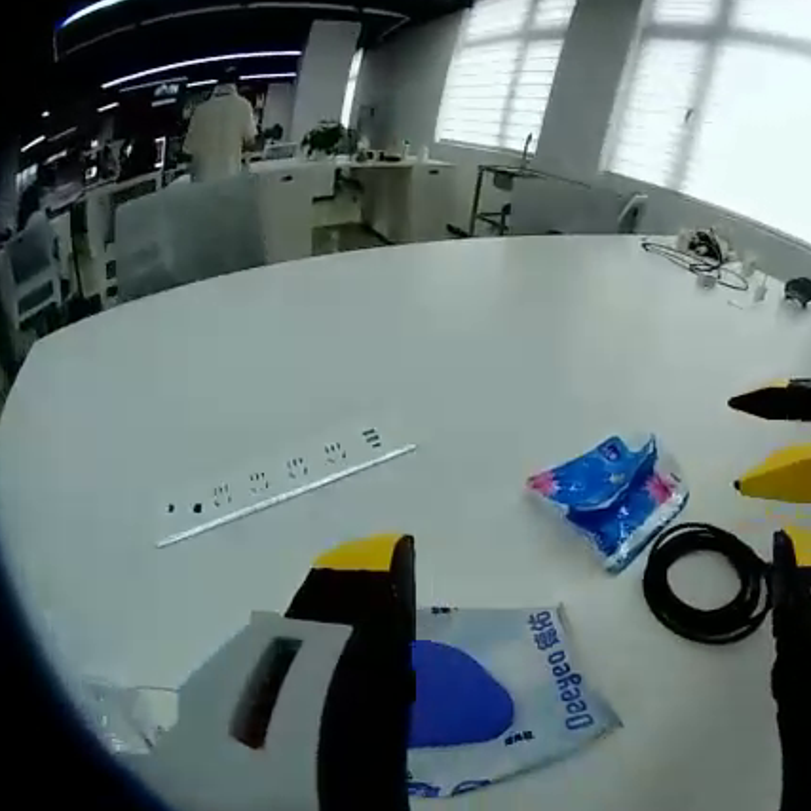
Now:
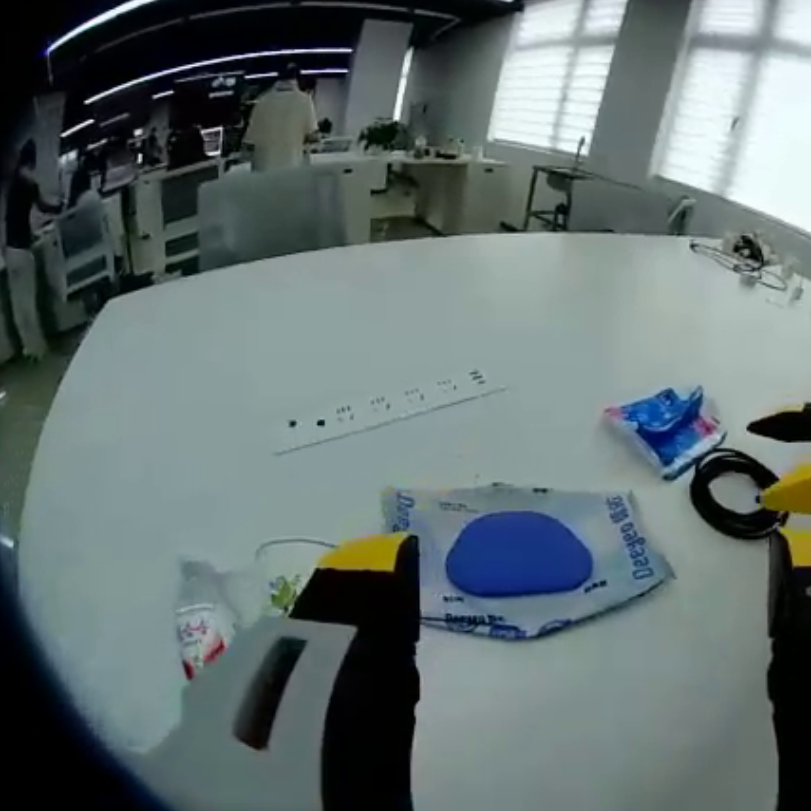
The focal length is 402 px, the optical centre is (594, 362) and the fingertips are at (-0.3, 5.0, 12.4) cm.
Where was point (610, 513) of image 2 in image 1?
[535, 635]
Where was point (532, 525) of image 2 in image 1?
[432, 659]
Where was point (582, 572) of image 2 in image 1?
[501, 719]
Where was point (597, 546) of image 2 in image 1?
[518, 684]
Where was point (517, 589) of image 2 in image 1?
[422, 740]
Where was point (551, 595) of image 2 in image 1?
[464, 747]
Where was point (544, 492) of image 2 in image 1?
[445, 613]
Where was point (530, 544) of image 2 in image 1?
[431, 685]
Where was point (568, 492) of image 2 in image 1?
[478, 610]
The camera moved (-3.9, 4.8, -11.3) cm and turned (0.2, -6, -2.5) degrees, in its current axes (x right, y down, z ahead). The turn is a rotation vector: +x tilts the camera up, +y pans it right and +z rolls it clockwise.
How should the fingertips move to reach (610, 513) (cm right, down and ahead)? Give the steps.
Match in image 1: (535, 635)
Lens distortion: too large to triangulate
Estimated depth: about 33.2 cm
Right of the camera: about 1.4 cm
Down from the camera: about 13.2 cm
From the fingertips = (right, down, depth) - fingertips = (1.4, 13.2, 33.2) - (-0.3, 5.0, 12.4) = (1.7, 8.2, 20.8) cm
Between the fingers? no
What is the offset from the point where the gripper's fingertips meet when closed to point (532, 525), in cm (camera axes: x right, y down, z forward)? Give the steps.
Match in image 1: (432, 659)
Lens distortion: too large to triangulate
Estimated depth: about 30.3 cm
Right of the camera: about -5.0 cm
Down from the camera: about 13.1 cm
From the fingertips = (right, down, depth) - fingertips = (-5.0, 13.1, 30.3) - (-0.3, 5.0, 12.4) = (-4.7, 8.1, 17.9) cm
Between the fingers? no
